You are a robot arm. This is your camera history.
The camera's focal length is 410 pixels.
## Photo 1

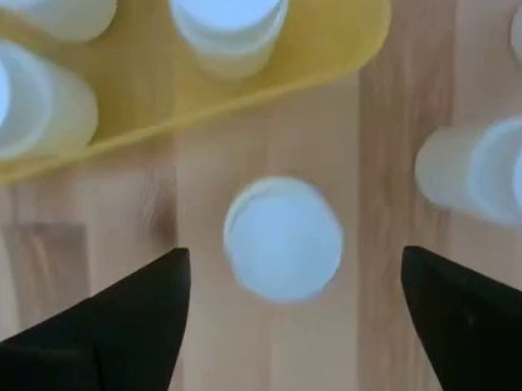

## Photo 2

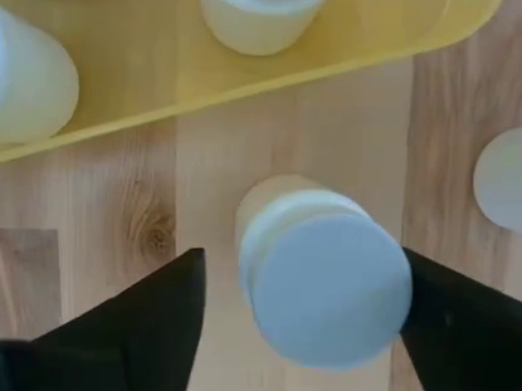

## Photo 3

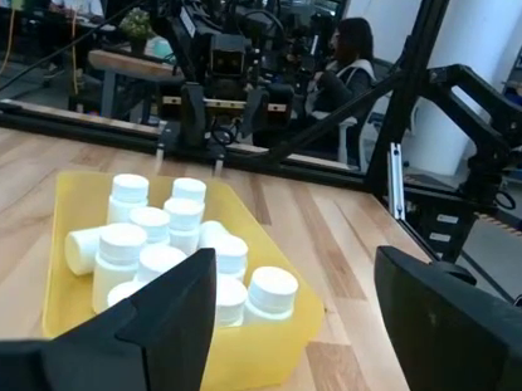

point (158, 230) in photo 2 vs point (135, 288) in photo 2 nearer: point (135, 288) in photo 2
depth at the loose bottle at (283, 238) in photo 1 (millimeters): 127
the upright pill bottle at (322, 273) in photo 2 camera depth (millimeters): 86
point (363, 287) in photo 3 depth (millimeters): 470
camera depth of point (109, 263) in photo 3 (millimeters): 318
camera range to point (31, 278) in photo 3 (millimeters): 359
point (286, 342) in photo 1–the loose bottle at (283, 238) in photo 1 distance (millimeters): 97
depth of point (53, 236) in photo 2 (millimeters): 151
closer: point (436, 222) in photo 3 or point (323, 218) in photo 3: point (323, 218) in photo 3
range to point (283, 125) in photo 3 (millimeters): 592
